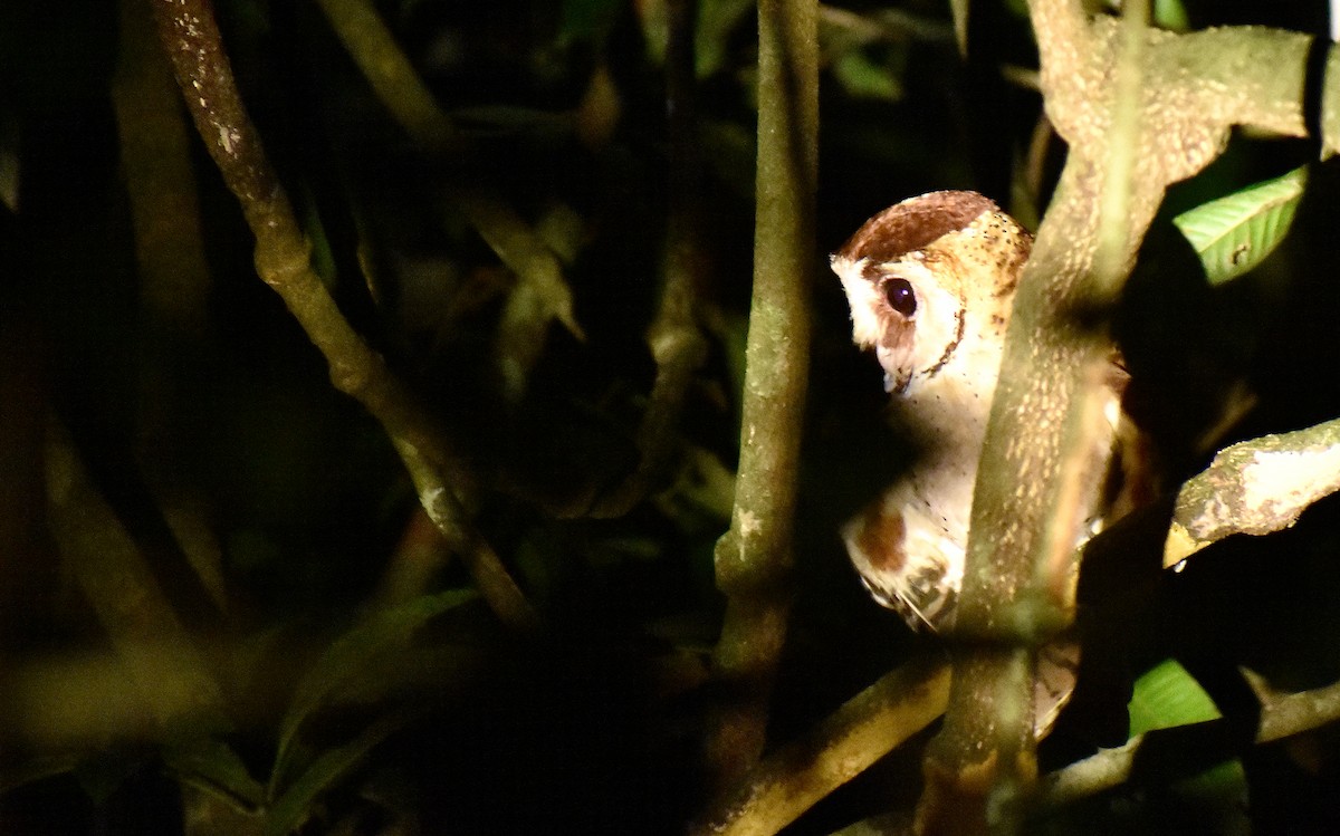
The breadth of the owl at pixel <940, 396> is about 10 centimeters.
The true length of the owl at pixel <940, 396>, not its pixel size, is 25 centimeters.
